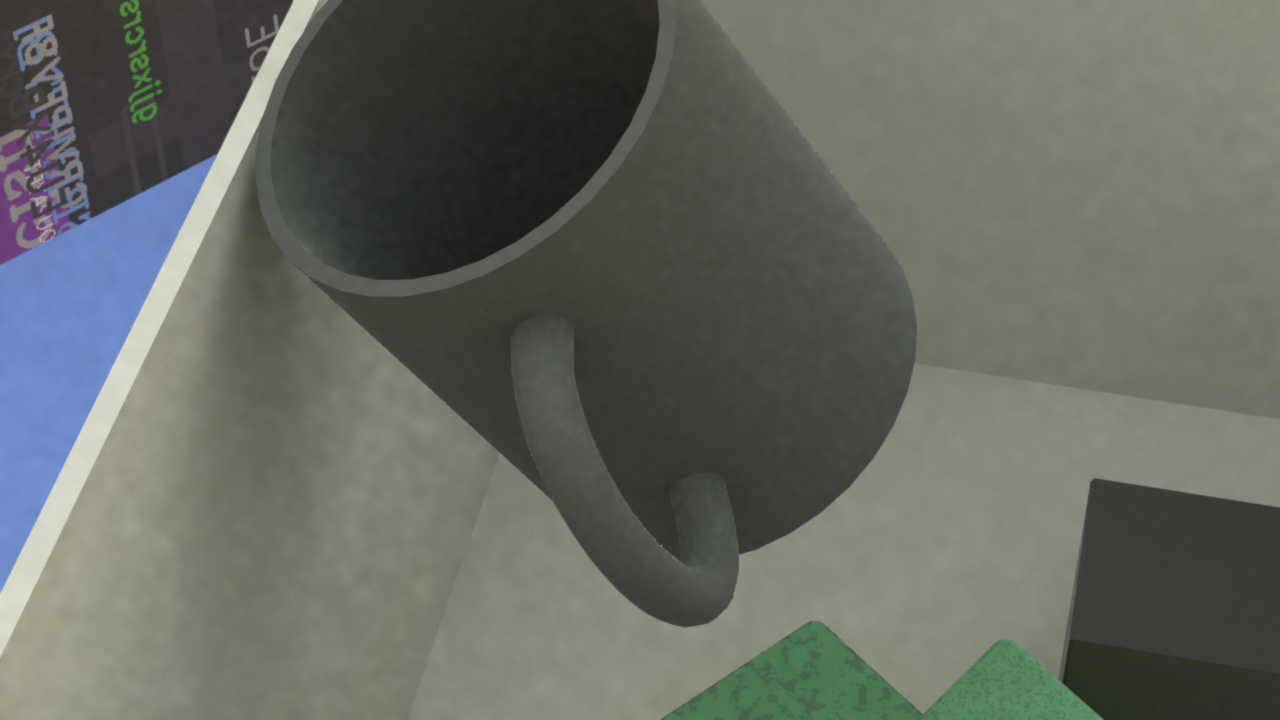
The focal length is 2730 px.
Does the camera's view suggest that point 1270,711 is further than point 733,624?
No

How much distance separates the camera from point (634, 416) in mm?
455

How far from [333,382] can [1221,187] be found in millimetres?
240

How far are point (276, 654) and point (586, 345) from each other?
0.119 m

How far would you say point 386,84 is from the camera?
1.577ft

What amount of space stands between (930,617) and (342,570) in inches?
6.58

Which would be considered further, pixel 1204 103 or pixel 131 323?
pixel 131 323

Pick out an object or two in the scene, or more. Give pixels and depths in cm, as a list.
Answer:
- mug (626, 293): 43.2 cm

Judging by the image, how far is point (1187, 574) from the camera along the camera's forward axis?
595 millimetres

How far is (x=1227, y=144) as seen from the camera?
2.121 ft

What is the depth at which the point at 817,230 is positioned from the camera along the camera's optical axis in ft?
1.526

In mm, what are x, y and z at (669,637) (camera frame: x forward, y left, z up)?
(658, -7, -67)

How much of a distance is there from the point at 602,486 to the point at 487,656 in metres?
0.243

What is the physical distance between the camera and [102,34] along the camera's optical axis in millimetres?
884

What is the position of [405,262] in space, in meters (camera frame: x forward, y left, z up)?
(0.490, 0.042, 0.018)

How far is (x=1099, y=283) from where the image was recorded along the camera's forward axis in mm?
687

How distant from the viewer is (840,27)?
647 millimetres

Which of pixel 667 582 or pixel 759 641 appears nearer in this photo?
pixel 667 582
